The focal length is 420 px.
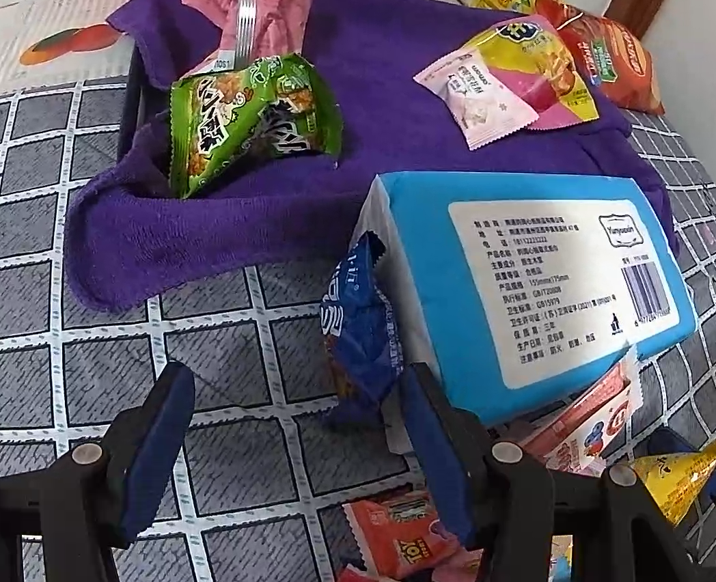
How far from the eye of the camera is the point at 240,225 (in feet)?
0.473

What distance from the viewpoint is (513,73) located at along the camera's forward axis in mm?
250

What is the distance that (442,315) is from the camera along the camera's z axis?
120 mm

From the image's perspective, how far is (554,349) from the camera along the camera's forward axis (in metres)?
0.124

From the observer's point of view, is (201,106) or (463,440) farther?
(201,106)

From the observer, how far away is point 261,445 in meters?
0.141

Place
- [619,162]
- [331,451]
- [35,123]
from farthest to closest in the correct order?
[619,162] > [35,123] > [331,451]

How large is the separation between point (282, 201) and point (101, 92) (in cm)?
15.4

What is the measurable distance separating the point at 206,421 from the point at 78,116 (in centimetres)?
18.0

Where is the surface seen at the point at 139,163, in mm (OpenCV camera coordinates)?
(-77, -45, 131)

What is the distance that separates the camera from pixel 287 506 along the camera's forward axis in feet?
0.438

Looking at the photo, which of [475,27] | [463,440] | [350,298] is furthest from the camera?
[475,27]

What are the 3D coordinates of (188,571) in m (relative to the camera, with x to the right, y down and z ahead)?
(-0.054, 0.098, 0.112)

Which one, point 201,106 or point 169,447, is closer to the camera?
point 169,447

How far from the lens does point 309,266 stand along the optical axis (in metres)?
0.180

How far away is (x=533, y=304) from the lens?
5.06 inches

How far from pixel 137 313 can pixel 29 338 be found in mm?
49

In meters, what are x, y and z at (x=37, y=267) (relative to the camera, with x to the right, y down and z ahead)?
(-0.136, -0.008, 0.142)

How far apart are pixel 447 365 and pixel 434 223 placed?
45 millimetres

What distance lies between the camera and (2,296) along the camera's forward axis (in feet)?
0.433

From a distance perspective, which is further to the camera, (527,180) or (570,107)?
(570,107)

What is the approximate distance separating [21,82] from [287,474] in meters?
0.285
